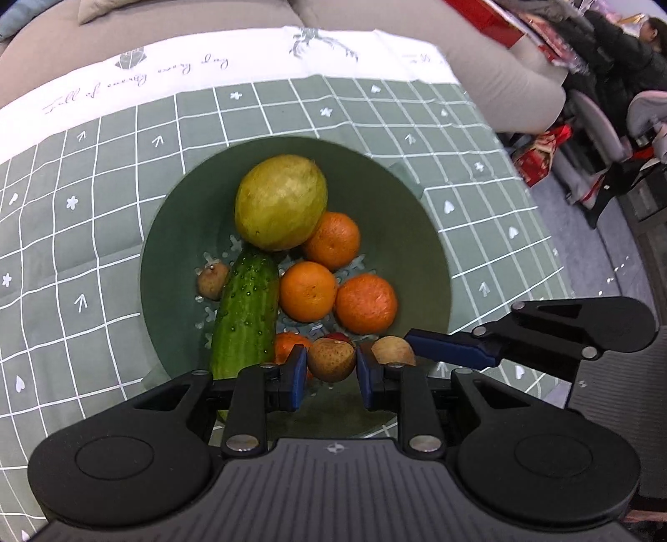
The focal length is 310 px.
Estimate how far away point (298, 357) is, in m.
0.13
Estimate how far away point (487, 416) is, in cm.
6.4
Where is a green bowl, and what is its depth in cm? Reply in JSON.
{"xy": [193, 228], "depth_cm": 19.4}
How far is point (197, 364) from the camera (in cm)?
16.8
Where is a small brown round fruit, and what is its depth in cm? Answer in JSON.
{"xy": [332, 360], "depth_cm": 14.0}
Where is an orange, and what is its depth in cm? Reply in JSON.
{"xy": [367, 303], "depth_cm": 22.2}
